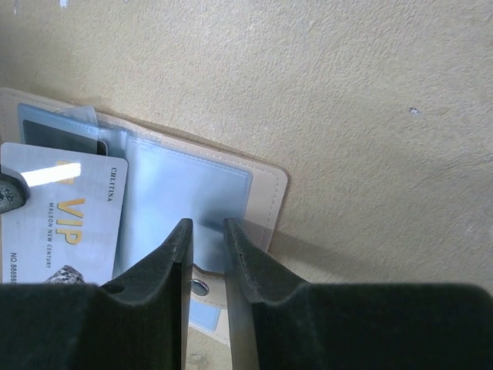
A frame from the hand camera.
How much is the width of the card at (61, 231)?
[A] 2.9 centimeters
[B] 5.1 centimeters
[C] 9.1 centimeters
[B] 5.1 centimeters
